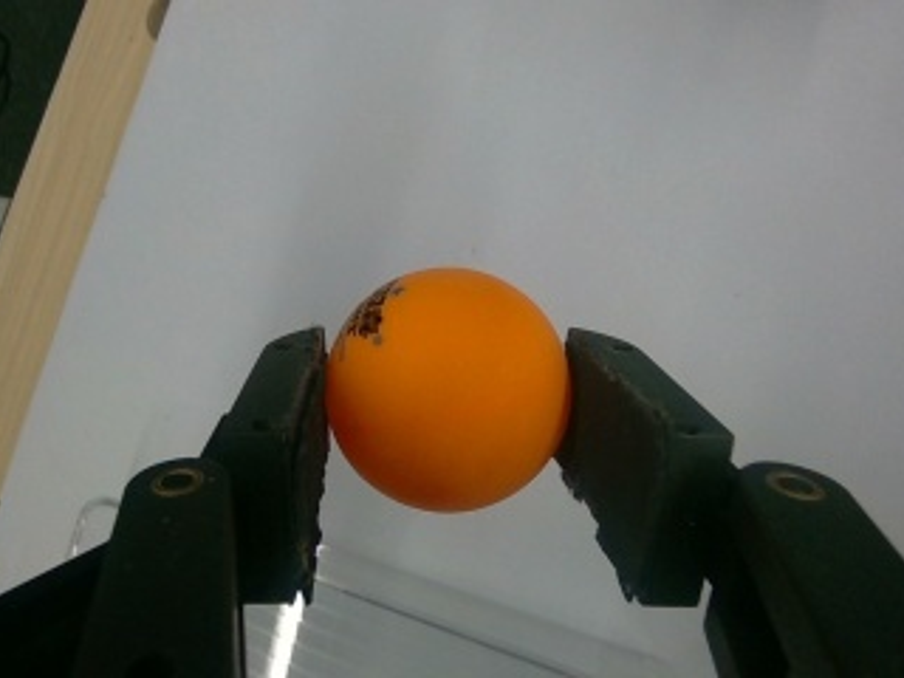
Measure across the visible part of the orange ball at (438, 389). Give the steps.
Physical size ≈ 3.4 cm
Edge pixels: (326, 389), (569, 389)
Apparent size = 569 − 326 = 243 px
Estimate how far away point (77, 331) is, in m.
0.38
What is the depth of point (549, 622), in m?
0.28
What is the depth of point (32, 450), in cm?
37.4
